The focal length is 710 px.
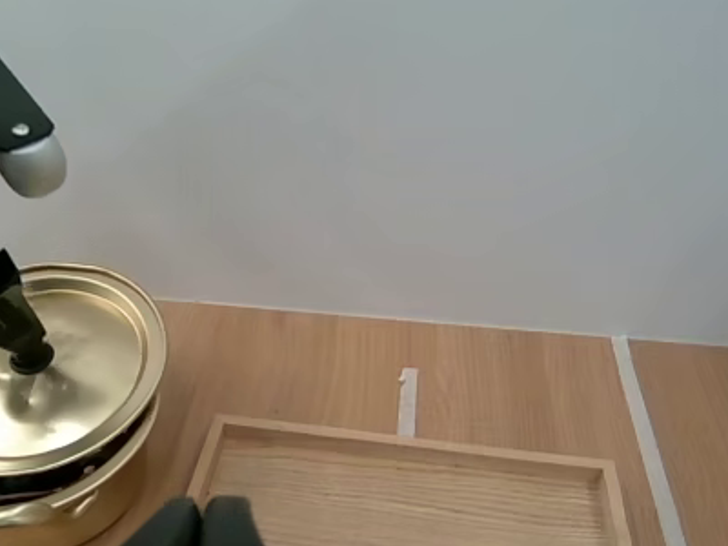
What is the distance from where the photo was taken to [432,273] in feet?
1.879

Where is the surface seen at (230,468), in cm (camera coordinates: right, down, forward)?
(-8.8, 12.9, 45.4)

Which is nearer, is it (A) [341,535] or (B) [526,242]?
(A) [341,535]

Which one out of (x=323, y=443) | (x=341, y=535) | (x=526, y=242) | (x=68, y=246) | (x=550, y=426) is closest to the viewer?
(x=341, y=535)

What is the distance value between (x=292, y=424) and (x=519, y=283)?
0.217 m

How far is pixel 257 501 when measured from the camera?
43.4cm

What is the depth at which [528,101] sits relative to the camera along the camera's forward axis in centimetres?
48.4

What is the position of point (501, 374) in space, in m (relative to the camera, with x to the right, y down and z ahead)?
(0.104, 0.078, 0.551)

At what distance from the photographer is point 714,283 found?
21.85 inches

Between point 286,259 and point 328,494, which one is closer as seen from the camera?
point 328,494

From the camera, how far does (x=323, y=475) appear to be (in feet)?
1.487

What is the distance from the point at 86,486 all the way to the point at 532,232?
357 mm

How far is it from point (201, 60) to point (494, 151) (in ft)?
0.687

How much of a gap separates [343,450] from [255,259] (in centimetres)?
18.8

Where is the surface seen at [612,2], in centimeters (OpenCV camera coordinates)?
(14.3, -15.7, 44.5)

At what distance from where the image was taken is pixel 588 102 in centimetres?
48.2

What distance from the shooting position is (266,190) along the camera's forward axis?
54.0 centimetres

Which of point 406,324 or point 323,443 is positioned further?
point 406,324

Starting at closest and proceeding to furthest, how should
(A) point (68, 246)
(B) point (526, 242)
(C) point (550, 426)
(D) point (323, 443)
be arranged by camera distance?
1. (D) point (323, 443)
2. (C) point (550, 426)
3. (B) point (526, 242)
4. (A) point (68, 246)

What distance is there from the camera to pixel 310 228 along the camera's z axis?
55.7cm

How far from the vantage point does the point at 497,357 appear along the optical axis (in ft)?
1.859

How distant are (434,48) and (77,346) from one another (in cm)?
29.8

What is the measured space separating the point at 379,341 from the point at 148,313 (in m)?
0.198
